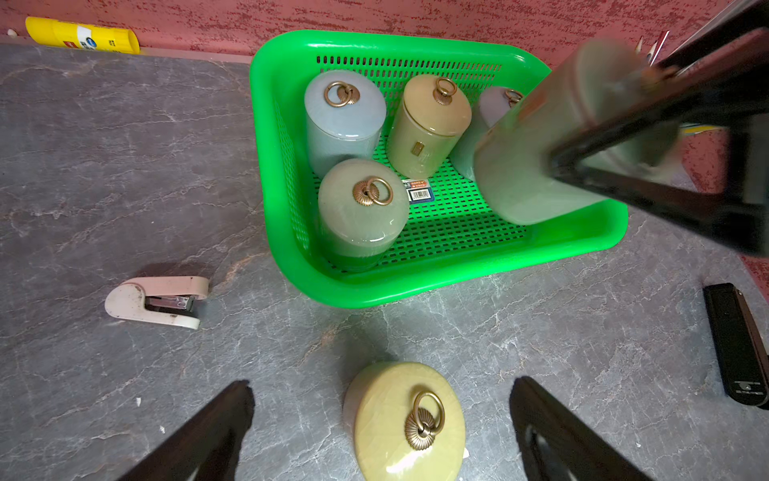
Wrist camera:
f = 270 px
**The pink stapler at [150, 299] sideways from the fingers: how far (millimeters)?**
Close to 194 mm to the left.

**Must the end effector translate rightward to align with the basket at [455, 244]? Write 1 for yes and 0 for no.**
1

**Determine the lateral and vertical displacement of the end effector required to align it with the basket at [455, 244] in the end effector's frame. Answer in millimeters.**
It's 93 mm to the right and 72 mm down.

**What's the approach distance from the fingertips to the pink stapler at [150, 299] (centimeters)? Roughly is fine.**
Close to 12 cm.

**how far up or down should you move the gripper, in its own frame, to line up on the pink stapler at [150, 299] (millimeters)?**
Move 57 mm down.

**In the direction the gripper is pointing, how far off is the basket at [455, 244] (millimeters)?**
Approximately 238 mm.

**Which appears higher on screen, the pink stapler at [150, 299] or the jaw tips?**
The pink stapler at [150, 299] is higher in the camera image.

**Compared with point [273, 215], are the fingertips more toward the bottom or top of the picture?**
The fingertips are closer to the bottom edge than point [273, 215].

